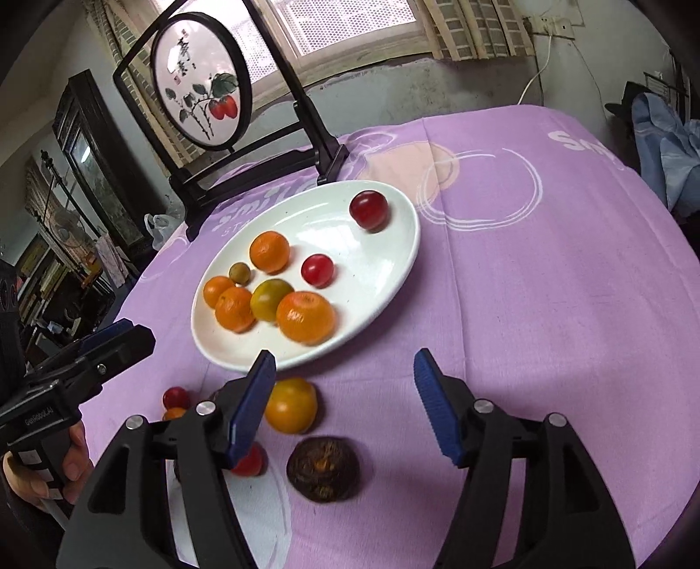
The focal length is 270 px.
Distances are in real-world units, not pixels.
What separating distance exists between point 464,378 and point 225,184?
1.780 ft

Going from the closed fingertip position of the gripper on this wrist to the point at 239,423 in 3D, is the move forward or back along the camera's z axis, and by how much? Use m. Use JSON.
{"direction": "back", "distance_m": 0.057}

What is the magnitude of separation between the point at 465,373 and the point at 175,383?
0.948 feet

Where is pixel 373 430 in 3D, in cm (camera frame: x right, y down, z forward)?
(1.7, 9.2, 15.3)

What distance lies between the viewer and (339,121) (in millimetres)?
907

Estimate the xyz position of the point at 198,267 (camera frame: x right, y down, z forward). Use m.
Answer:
(-0.242, -0.030, 0.391)

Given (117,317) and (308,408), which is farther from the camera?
(117,317)

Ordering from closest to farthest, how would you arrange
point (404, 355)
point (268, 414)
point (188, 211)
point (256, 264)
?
point (268, 414) < point (404, 355) < point (256, 264) < point (188, 211)

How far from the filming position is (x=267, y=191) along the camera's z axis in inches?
18.78

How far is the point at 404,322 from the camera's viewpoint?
7.77 inches

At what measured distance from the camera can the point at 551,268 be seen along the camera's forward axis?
16.2cm

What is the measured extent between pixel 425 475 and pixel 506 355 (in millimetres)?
88

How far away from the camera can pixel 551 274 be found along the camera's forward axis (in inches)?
6.30

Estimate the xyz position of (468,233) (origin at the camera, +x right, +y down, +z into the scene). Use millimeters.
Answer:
(108, -47, 220)

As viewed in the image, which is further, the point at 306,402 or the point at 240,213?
the point at 240,213

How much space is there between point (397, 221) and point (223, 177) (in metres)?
0.589

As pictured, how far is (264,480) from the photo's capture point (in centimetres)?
15.0

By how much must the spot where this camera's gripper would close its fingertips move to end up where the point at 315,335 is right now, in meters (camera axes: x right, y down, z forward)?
(-0.024, -0.001, 0.060)

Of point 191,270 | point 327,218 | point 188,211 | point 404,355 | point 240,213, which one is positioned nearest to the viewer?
point 404,355

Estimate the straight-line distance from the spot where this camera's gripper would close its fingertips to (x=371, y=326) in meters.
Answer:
0.080

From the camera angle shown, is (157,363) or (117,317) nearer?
(157,363)

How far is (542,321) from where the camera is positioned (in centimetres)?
14.5

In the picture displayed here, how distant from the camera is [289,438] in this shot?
0.168 m

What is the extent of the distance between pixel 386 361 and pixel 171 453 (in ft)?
0.488

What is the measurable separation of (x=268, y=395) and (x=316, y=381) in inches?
3.73

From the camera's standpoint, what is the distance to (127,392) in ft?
0.877

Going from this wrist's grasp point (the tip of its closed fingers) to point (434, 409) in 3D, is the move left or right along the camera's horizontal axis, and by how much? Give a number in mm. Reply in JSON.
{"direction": "right", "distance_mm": 31}
